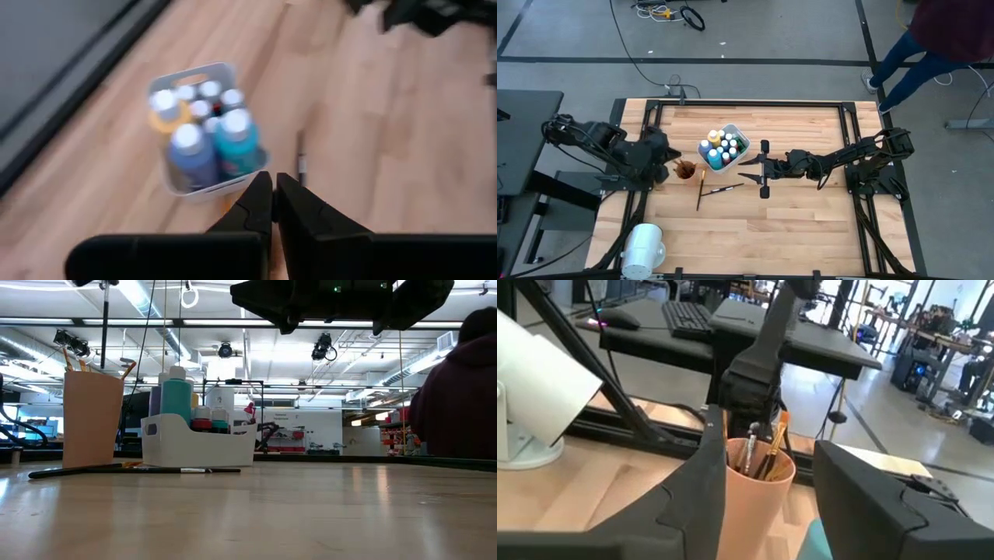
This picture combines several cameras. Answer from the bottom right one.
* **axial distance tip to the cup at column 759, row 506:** 17 cm
